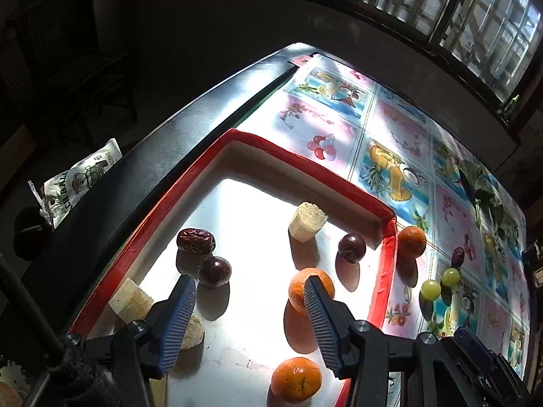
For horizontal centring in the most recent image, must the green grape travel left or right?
Left

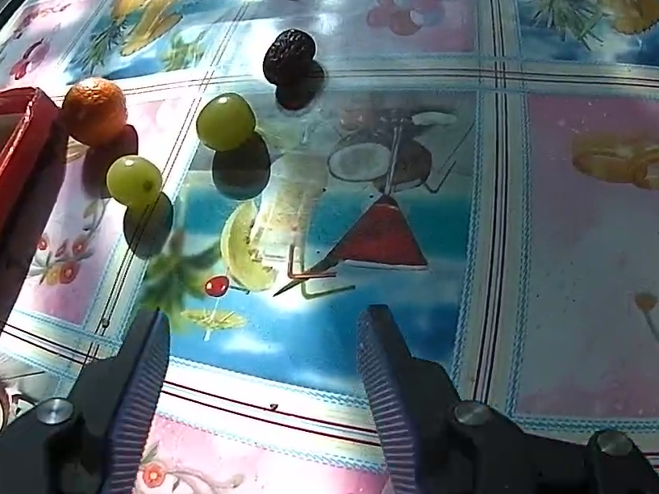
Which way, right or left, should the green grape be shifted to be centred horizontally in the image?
Right

